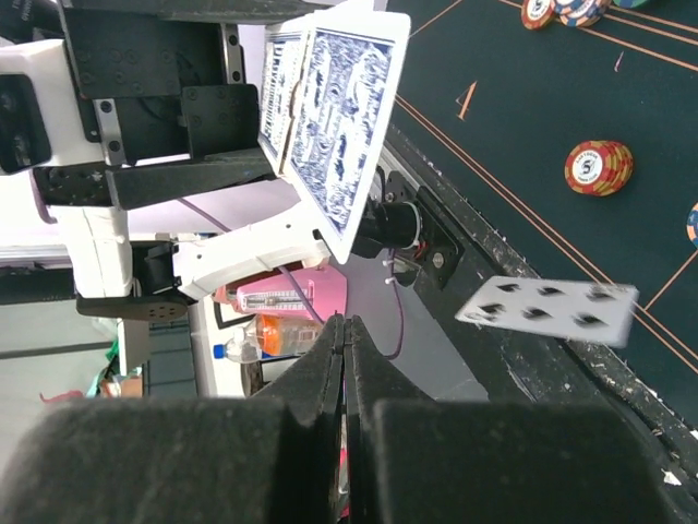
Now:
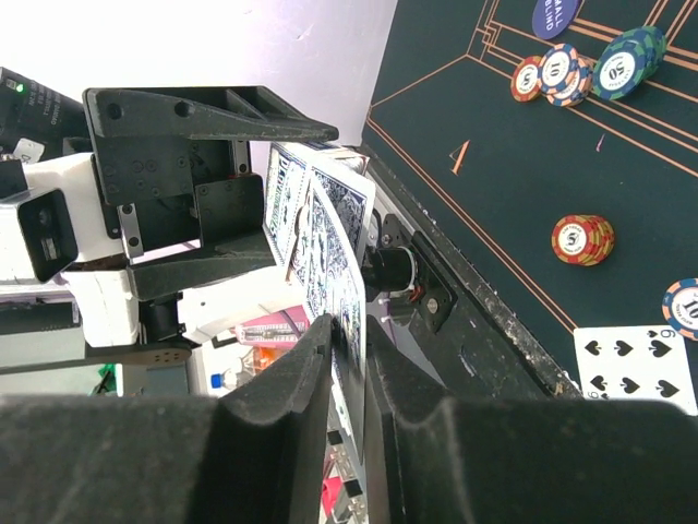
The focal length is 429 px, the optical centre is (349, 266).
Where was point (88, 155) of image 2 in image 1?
[60, 41]
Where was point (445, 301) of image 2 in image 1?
[451, 255]
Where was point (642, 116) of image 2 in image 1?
[667, 24]
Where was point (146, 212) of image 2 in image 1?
[129, 116]
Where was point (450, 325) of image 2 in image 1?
[457, 279]
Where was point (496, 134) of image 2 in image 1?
[505, 71]
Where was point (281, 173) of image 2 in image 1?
[276, 62]
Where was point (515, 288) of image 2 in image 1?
[525, 232]
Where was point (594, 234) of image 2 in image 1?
[612, 158]
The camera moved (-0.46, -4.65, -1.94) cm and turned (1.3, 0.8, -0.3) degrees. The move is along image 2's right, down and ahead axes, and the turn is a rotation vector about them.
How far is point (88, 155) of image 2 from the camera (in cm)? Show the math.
In image 1: (60, 41)
Lens distortion: small
With the camera's turn undone = (60, 41) rotated by (-1.3, -0.8, 0.3) degrees = (56, 50)
Disparity in y = 50 - 155 = -105 px
Pixels from centre = 50 - 266 = -216 px
Depth = (focal length * move down - pixels from centre * move ahead) / disparity = (429 * (-4.65) - (-216) * (-1.94)) / (-105) = (-1994.85 - 419.04) / (-105) = -2413.89 / (-105) = 23.0 cm
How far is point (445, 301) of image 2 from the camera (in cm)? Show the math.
In image 1: (451, 255)
Lens distortion: small
With the camera's turn undone = (451, 255) rotated by (-1.3, -0.8, 0.3) degrees = (445, 265)
Disparity in y = 265 - 301 = -36 px
Pixels from centre = 265 - 266 = -1 px
Depth = (focal length * move down - pixels from centre * move ahead) / disparity = (429 * (-4.65) - (-1) * (-1.94)) / (-36) = (-1994.85 - 1.94) / (-36) = -1996.79 / (-36) = 55.5 cm
